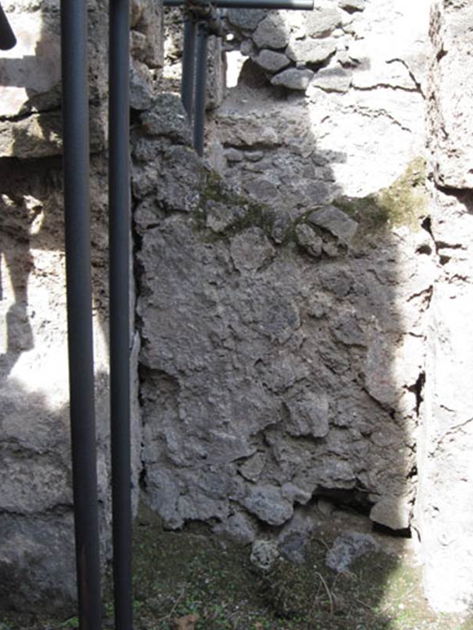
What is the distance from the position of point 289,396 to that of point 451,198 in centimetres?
83

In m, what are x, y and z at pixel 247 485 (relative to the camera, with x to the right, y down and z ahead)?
(0.04, 0.58, 2.64)

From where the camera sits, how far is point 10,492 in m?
2.41

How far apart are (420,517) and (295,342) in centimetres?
72

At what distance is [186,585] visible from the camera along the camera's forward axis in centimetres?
252

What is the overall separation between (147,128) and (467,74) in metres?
0.99

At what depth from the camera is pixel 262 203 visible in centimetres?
251

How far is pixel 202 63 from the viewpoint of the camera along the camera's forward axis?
351 cm

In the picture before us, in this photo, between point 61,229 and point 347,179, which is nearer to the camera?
point 61,229

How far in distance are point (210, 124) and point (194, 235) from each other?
2.07m

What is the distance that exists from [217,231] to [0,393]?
0.85m

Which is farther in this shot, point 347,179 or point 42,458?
point 347,179

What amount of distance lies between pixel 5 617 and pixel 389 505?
129 centimetres

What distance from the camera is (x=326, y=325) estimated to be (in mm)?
2522

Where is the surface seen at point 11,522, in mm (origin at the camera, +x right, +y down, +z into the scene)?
(-708, 654, 2429)

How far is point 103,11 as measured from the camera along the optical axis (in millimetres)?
2178

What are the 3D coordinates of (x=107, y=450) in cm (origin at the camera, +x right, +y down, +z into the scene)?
(-41, 43, 244)

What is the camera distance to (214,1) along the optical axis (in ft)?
10.3

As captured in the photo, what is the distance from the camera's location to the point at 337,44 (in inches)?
165

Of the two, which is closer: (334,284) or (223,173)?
(334,284)

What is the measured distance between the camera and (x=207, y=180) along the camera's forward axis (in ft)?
8.19
